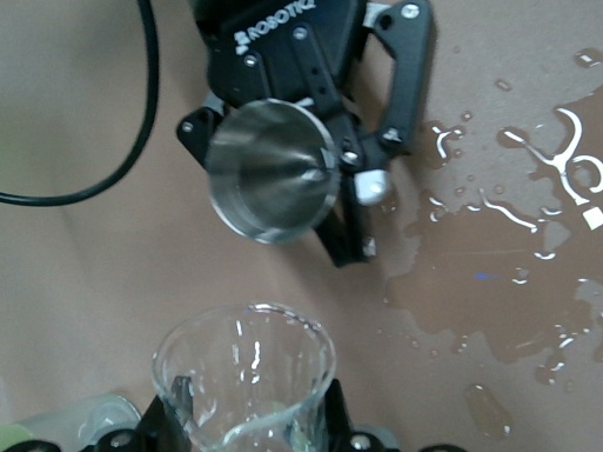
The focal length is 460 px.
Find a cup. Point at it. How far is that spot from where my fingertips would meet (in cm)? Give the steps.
Where the fingertips would meet: at (255, 403), depth ≈ 16.4 cm
Cup: at (243, 373), depth ≈ 16.0 cm
Forward = object depth - fingertip depth = 16.0 - 16.4 = -0.4 cm
Right of the fingertips ≈ -0.4 cm
Down from the fingertips ≈ -1.2 cm
Total distance = sqrt(forward^2 + right^2 + down^2) = sqrt((-0.4)^2 + (-0.4)^2 + (-1.2)^2) = 1.3 cm
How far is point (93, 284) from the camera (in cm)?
37.5
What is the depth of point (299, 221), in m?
0.18
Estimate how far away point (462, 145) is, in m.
0.26
